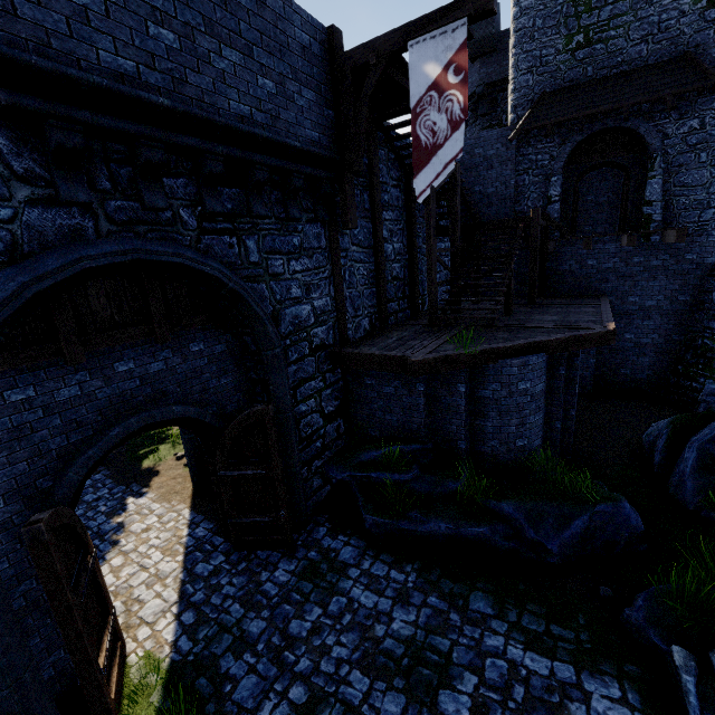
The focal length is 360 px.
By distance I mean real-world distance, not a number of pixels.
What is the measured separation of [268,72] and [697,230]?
49.5 ft

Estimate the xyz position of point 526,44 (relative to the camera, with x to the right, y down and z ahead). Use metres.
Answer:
(6.56, -12.15, 13.86)

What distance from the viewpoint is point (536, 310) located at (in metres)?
12.5

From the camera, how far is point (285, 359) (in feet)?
25.4

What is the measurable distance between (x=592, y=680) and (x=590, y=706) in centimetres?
35

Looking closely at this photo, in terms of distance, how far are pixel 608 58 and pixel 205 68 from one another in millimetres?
14896

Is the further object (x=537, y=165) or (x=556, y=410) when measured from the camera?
(x=537, y=165)

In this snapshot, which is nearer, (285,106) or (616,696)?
(616,696)

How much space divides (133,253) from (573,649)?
8338 millimetres

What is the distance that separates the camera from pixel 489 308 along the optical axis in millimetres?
9672

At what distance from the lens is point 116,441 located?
228 inches

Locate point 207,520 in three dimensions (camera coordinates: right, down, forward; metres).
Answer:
(-3.93, 4.25, 9.34)

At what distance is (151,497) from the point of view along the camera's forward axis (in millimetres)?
10492

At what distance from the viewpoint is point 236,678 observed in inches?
222

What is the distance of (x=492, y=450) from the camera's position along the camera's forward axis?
8930 mm

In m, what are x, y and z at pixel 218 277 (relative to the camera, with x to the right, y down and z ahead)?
(-2.36, -1.36, 6.07)

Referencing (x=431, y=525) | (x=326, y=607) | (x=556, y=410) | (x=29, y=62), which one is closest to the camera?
(x=29, y=62)

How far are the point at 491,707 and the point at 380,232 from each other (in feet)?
33.4

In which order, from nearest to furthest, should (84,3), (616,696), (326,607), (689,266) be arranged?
(84,3), (616,696), (326,607), (689,266)

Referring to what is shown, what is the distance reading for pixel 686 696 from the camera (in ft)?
13.9

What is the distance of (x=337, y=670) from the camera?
17.7 ft

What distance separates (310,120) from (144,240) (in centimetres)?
438

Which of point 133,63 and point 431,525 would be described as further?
point 431,525
